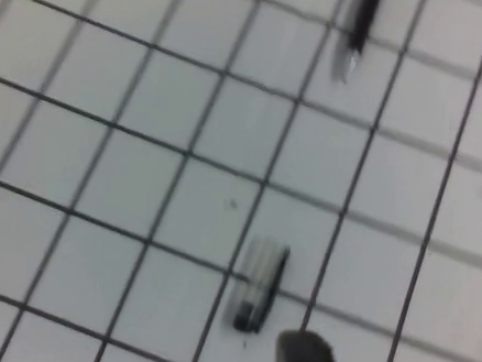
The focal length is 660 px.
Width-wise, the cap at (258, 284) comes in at 2 cm.
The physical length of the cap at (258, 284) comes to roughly 5 cm.
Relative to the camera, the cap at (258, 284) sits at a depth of 33 cm.
